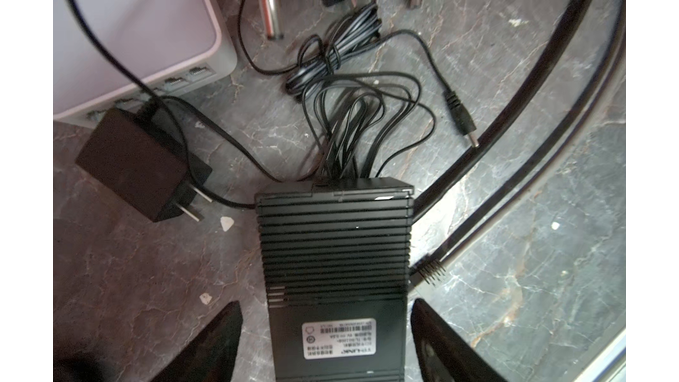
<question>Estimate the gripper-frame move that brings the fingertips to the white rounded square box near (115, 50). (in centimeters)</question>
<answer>11 left, 10 up and 7 forward</answer>
